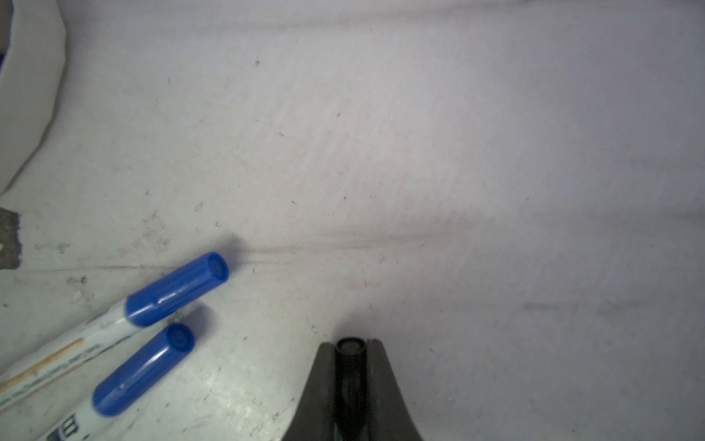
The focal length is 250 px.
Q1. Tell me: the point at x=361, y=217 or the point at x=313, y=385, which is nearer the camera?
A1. point at x=313, y=385

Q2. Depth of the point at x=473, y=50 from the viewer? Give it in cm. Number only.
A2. 10.5

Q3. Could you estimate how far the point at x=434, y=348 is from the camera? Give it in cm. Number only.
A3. 9.8

